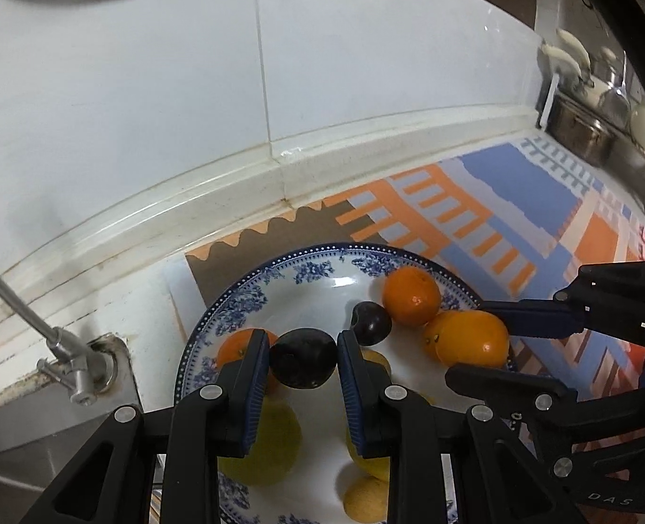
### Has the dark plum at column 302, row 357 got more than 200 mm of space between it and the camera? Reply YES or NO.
NO

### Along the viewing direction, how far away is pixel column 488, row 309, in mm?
126

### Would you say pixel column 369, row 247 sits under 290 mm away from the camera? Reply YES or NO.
YES

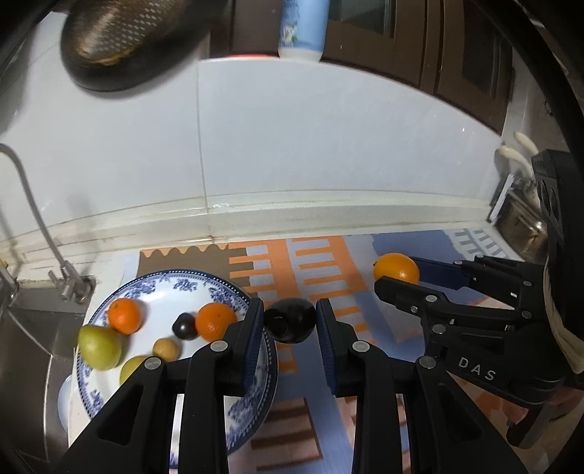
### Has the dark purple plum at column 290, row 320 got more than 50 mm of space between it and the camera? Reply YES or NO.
YES

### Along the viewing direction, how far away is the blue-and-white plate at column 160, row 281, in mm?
233

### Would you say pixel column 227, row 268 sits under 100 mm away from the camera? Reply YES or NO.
NO

